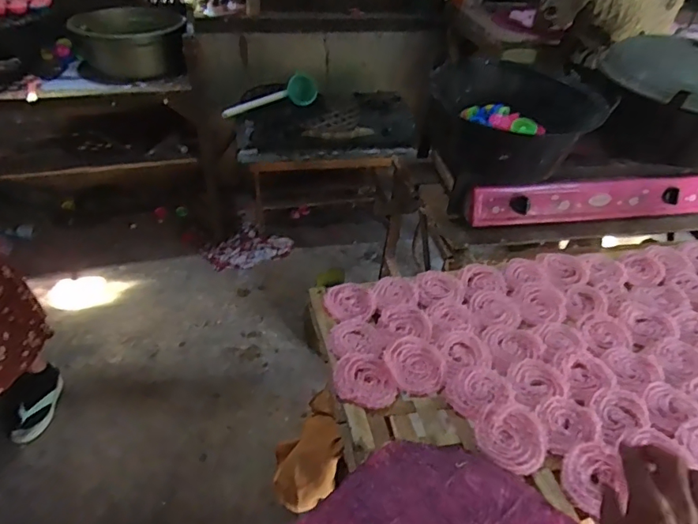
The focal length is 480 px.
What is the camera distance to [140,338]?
171.2cm

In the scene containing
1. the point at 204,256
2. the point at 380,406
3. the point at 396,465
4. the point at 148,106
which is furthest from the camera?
the point at 204,256

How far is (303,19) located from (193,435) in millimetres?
1608

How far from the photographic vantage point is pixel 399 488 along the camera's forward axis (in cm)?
47.4

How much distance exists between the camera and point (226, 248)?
203.6 cm

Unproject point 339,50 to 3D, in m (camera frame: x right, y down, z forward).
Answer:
(-0.041, -0.885, 2.049)

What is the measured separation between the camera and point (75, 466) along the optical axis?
1385 millimetres

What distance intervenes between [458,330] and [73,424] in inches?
52.95

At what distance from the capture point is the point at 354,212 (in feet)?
7.650

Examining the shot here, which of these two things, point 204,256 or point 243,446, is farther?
point 204,256

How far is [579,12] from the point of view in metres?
1.427

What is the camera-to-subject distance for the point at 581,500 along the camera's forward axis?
47.6 cm

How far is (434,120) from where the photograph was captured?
1.175 meters

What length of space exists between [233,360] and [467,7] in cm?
152.7

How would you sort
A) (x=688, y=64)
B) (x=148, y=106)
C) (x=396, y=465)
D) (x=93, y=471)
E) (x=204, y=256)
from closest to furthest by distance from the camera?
(x=396, y=465) → (x=688, y=64) → (x=93, y=471) → (x=148, y=106) → (x=204, y=256)

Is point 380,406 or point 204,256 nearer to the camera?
point 380,406

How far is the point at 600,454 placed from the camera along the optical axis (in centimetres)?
50.5

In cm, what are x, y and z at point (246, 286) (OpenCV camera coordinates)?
(-39.9, 9.6, 189.6)

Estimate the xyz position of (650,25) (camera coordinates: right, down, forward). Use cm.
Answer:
(88.2, -69.1, 141.9)

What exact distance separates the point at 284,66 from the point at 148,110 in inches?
26.32

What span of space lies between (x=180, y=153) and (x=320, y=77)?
0.706 metres

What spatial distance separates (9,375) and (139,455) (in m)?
0.414

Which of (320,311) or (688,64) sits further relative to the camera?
(688,64)
